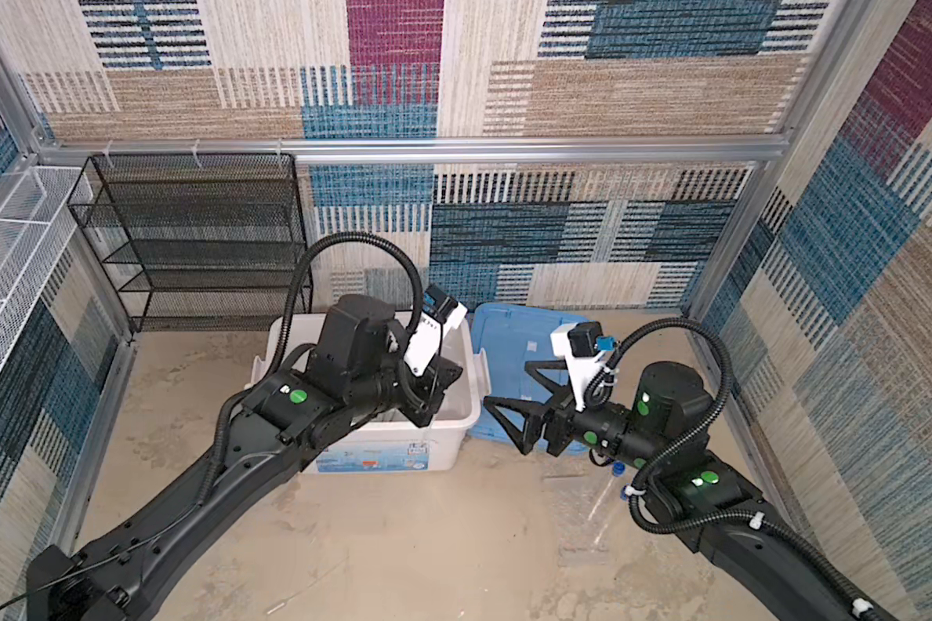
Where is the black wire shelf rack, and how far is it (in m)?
(179, 237), 1.117 m
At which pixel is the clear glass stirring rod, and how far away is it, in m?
(281, 604), 0.861 m
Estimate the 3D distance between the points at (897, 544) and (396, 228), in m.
0.894
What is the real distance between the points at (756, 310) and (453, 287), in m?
0.561
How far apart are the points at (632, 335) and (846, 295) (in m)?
0.492
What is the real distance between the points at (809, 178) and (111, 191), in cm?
113.3
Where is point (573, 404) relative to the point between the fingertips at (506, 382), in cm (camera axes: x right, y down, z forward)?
5.6, 2.3, -8.6
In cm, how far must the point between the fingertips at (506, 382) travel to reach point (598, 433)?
13.4
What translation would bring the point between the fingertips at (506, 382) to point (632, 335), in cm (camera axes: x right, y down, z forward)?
10.7, -5.0, -12.1
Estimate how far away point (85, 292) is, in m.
1.136
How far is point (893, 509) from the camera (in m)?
0.794
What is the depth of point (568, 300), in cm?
127.7
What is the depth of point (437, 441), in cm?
91.3
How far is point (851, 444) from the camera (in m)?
0.867
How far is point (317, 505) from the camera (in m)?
0.956
